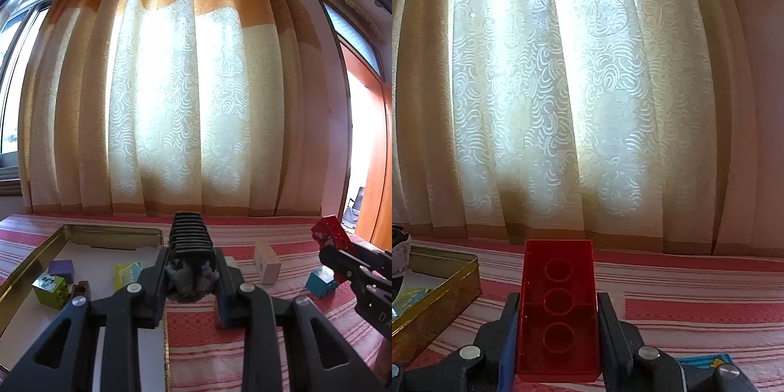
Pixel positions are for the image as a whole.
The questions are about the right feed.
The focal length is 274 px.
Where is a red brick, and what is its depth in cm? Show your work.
Position in the image: (558, 310)
Edge pixels: (519, 311), (597, 311)
Size in pixels = 597 - 519 = 78 px
Real size ≈ 3.1 cm
Depth = focal length · real size / size in pixels = 274 · 3.1 / 78 = 10.9 cm
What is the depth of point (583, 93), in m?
0.456
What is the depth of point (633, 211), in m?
0.486
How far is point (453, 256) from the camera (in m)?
0.373
